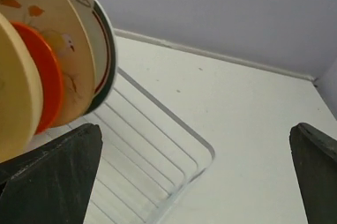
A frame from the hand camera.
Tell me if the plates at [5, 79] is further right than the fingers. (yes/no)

No

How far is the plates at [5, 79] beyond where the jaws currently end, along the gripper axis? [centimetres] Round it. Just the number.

15

